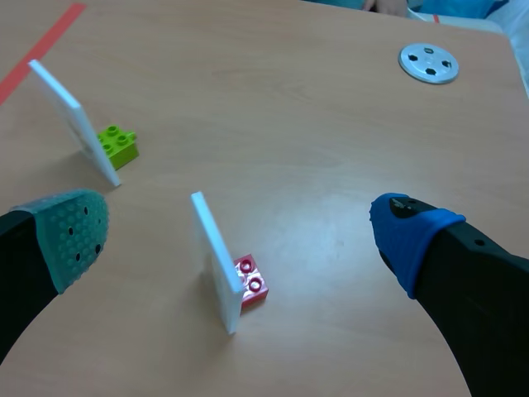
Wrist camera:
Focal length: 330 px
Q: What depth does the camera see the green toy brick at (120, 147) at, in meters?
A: 0.300 m
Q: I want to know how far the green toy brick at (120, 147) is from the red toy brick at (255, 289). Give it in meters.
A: 0.182 m
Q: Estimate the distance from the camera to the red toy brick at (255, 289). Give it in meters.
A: 0.246 m
